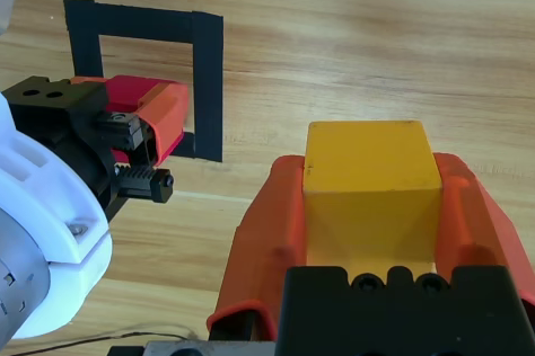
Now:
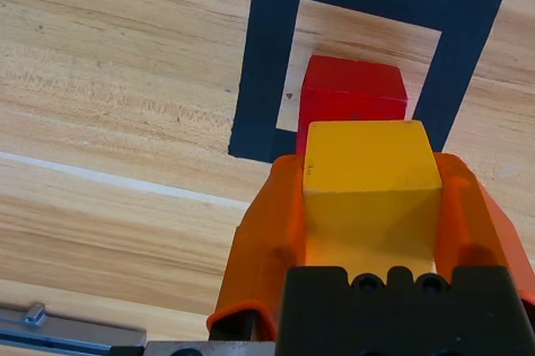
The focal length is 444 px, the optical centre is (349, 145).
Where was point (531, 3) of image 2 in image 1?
[242, 17]
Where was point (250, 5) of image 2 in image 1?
[70, 43]
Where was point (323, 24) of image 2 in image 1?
[117, 49]
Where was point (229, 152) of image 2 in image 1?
hidden
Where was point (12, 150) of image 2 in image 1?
out of view
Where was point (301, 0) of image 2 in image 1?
[99, 36]
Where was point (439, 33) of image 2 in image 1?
[191, 45]
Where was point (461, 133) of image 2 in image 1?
[230, 112]
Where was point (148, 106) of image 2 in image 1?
hidden
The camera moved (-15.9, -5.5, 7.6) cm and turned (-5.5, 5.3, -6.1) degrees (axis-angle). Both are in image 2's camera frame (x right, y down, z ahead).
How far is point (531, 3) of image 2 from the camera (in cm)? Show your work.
Same point in image 1: (242, 17)
Lens distortion: small
With the camera's turn undone = (242, 17) rotated by (5.5, -5.3, 6.1) degrees = (210, -48)
Shift in x = 210 − 531 = -321 px
Pixels from centre = 210 − 349 = -139 px
Depth = (focal length × move right − pixels from centre × move ahead) ÷ shift = (444 × (-15.9) − (-139) × 7.6) ÷ (-321) = (-7059.6 − (-1056.4)) ÷ (-321) = -6003.2 ÷ (-321) = 18.7 cm
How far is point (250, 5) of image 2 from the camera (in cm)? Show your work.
Same point in image 1: (70, 43)
Lens distortion: small
With the camera's turn undone = (70, 43) rotated by (5.5, -5.3, 6.1) degrees = (15, -46)
Shift in x = 15 − 250 = -235 px
Pixels from centre = 15 − 349 = -334 px
Depth = (focal length × move right − pixels from centre × move ahead) ÷ shift = (444 × (-15.9) − (-334) × 7.6) ÷ (-235) = (-7059.6 − (-2538.4)) ÷ (-235) = -4521.2 ÷ (-235) = 19.2 cm
